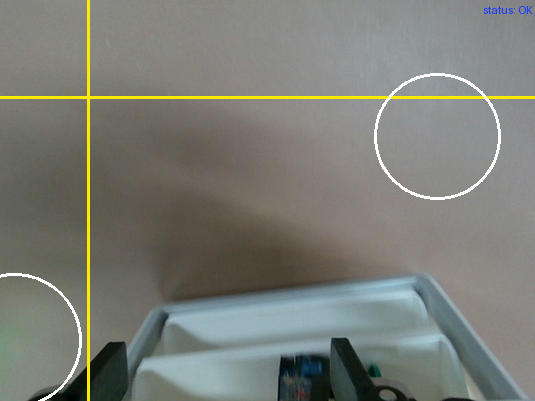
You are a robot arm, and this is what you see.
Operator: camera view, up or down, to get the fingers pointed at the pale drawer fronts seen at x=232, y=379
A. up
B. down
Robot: B.
